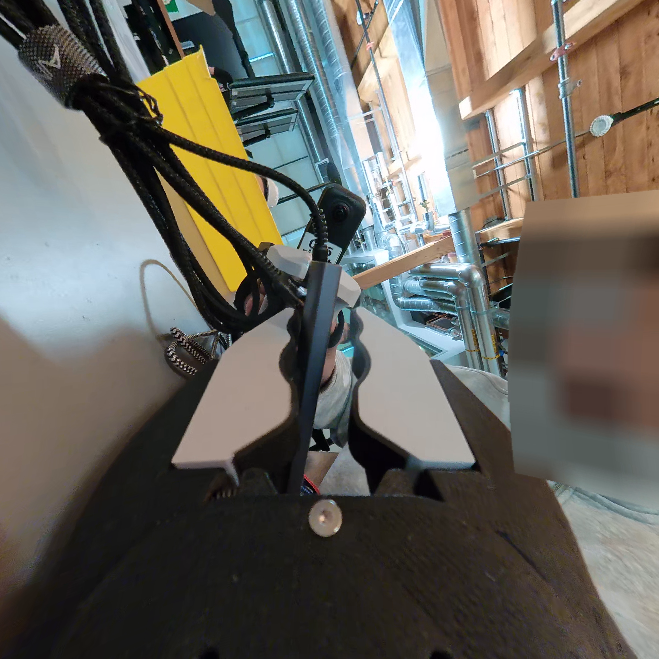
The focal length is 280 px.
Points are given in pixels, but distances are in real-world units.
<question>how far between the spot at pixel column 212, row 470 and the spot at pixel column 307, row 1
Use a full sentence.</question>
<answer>The distance from the spot at pixel column 212, row 470 to the spot at pixel column 307, row 1 is 20.1 ft.</answer>
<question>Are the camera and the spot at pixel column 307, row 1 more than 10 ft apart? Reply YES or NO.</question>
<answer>YES.</answer>
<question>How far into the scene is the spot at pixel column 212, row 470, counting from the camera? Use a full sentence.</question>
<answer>The camera sees the spot at pixel column 212, row 470 at a depth of 0.2 ft.</answer>
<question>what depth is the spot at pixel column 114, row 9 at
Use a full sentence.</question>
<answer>The distance between the camera and the spot at pixel column 114, row 9 comes out to 1.6 ft.</answer>
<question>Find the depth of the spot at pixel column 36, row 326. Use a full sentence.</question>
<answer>From where the picture was taken, the spot at pixel column 36, row 326 is about 0.3 ft away.</answer>
